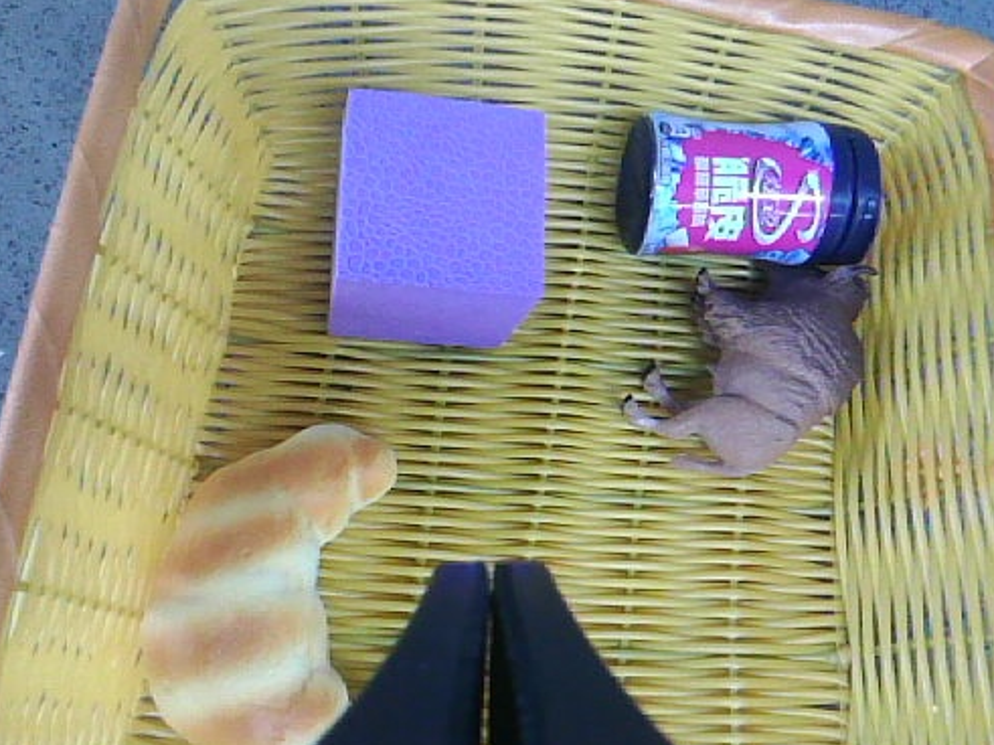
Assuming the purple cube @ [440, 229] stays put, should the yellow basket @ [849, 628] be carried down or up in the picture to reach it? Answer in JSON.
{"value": "up"}
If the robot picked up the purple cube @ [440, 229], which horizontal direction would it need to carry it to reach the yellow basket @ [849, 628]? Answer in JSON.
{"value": "right"}
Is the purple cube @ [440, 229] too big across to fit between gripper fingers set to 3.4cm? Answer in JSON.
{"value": true}
